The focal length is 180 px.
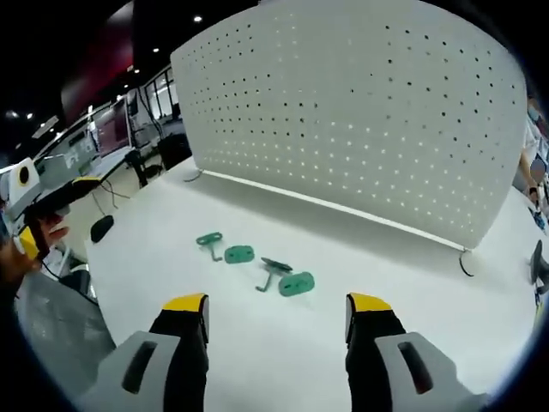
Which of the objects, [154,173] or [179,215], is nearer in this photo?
[179,215]

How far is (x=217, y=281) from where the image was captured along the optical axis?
0.228 metres

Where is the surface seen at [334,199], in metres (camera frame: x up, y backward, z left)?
(0.022, -0.311, -0.103)

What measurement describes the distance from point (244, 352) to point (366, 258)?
0.661ft

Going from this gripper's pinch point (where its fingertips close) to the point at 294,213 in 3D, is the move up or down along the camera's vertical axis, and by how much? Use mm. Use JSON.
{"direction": "up", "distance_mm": 53}

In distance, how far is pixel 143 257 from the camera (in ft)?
0.864

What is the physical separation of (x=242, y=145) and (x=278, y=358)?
36.2 cm

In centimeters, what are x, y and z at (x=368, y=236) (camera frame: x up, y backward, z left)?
(-3.9, -26.2, -14.6)

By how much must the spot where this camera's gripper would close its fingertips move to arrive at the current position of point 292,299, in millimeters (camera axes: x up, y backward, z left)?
(-51, -74, -8)

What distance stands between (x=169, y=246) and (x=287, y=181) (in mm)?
254

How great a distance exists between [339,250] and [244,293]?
0.476ft

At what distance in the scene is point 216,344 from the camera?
0.159m

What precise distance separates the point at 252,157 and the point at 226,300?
0.269m

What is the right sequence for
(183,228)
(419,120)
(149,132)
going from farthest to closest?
1. (149,132)
2. (183,228)
3. (419,120)

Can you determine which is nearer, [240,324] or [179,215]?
[240,324]

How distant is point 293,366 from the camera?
13.7 cm

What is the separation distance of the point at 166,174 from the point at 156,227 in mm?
290

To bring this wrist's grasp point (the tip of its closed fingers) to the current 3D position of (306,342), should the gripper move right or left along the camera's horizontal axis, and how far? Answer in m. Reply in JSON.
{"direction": "right", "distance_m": 0.021}

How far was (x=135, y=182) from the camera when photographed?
2.426m

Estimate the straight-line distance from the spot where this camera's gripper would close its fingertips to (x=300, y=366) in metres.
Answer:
0.106

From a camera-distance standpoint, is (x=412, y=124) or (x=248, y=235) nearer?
(x=412, y=124)

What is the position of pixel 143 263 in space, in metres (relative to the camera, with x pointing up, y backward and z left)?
(-0.093, -0.252, 0.240)

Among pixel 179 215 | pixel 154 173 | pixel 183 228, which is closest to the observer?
pixel 183 228

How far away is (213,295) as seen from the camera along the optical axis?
21.1 centimetres

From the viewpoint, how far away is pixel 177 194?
41.7 cm

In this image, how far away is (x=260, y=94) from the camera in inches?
10.04

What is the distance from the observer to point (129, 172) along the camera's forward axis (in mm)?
2976
